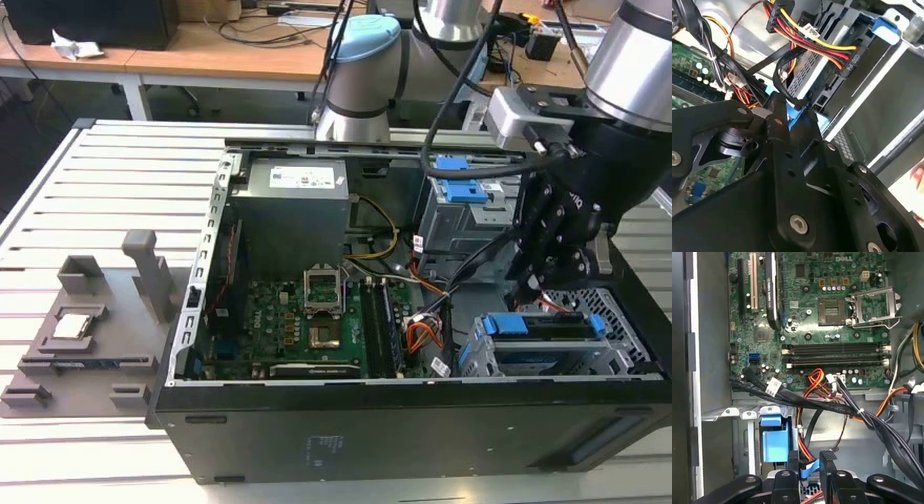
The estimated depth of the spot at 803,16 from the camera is 250 millimeters.
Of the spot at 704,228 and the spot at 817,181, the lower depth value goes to the spot at 704,228.
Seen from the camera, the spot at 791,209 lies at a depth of 66 millimeters.
